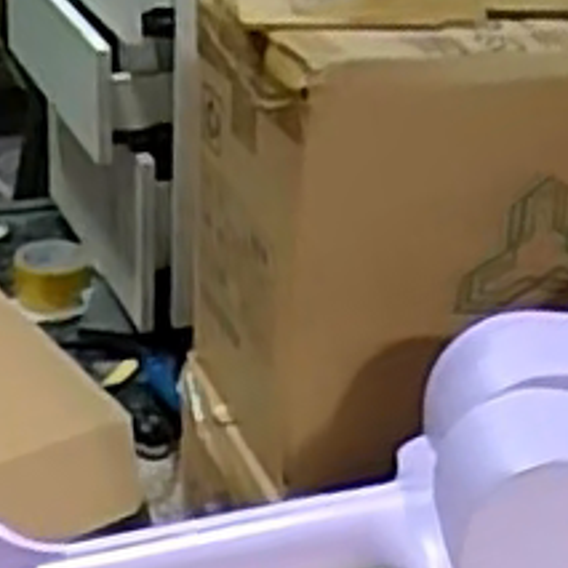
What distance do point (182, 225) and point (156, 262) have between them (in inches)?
3.22

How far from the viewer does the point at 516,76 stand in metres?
0.86

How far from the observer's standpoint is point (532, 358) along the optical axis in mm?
795

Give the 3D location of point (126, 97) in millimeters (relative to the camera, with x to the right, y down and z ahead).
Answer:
(-164, -194, 1532)

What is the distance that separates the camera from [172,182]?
62.55 inches

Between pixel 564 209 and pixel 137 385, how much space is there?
805 millimetres

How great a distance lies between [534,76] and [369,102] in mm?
102

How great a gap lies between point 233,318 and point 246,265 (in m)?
0.10

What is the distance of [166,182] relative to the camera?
1599 millimetres

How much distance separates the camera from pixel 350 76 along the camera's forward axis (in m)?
0.82

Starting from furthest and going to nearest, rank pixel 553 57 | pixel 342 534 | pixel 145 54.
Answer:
pixel 145 54 → pixel 553 57 → pixel 342 534

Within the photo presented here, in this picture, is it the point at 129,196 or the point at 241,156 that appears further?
the point at 129,196

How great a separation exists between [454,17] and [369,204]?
12.4 cm

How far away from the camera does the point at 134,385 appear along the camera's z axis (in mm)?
1622

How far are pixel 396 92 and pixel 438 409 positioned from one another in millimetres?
181

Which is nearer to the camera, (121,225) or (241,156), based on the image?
(241,156)

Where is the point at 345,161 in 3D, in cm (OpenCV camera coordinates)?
(3.6, -7.2, 87.1)

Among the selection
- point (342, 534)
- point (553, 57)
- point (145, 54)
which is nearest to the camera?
point (342, 534)

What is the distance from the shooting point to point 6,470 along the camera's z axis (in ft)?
4.06

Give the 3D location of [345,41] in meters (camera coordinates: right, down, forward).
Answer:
(0.036, -0.144, 0.873)

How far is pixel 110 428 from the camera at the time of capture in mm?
1262

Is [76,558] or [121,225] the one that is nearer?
[76,558]

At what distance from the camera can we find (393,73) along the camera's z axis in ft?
2.72
